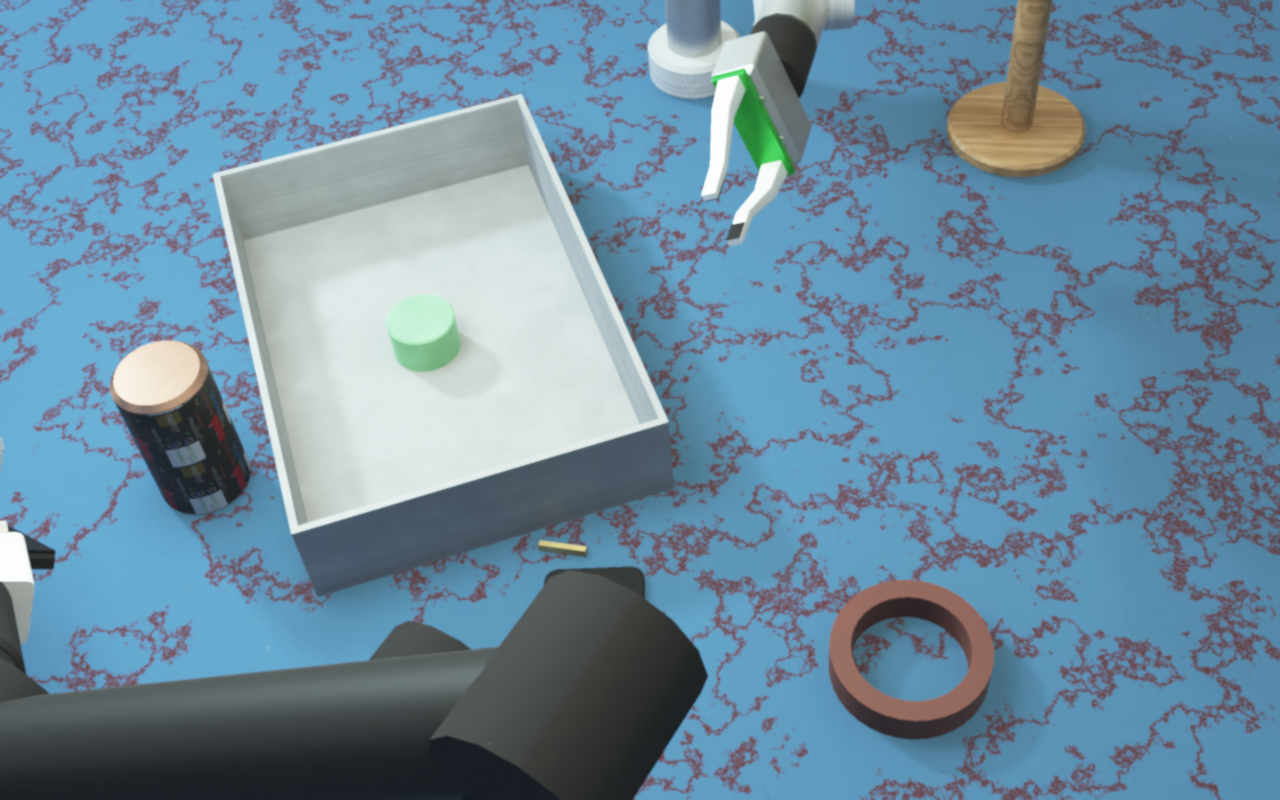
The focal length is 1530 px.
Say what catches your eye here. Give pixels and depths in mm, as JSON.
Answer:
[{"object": "can", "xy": [181, 426], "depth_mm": 1030}, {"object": "cylinder", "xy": [423, 332], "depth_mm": 1157}]

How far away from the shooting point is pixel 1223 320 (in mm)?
1160

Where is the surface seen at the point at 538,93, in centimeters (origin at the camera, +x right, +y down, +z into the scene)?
(-9.3, -27.9, 139.3)

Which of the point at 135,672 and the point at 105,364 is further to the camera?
the point at 105,364

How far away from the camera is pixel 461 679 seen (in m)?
0.613

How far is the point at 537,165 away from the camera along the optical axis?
126.6 centimetres

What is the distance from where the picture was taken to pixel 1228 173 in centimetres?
126.3

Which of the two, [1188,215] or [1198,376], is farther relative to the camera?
[1188,215]

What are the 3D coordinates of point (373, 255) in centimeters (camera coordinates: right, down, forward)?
(-22.1, -12.0, 126.5)

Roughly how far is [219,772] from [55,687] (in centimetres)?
42.6

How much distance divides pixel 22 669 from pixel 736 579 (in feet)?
1.489

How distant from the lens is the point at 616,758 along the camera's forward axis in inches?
22.87

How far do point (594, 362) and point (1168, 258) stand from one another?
46.1cm

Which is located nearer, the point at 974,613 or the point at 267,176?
the point at 974,613

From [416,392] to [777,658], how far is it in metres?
0.355

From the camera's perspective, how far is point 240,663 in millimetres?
1022

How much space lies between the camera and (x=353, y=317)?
4.002ft

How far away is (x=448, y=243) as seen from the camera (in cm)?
126.8
